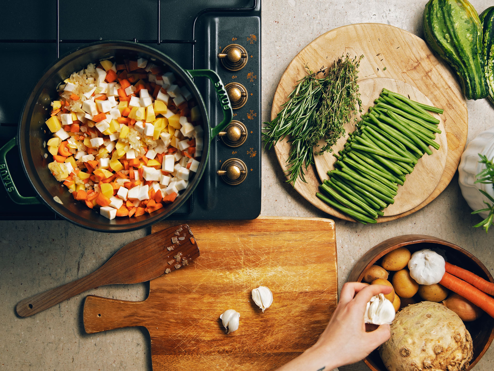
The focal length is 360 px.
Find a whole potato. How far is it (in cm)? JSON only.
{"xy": [404, 284], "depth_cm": 56.9}
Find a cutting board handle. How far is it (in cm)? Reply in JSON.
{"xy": [111, 313], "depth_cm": 58.0}
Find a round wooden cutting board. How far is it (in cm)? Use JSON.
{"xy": [398, 68], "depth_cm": 58.5}
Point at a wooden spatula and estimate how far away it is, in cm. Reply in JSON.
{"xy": [125, 267], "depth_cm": 57.0}
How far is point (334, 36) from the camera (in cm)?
57.4
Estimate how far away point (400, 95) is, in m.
0.57
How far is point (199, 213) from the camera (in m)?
0.52
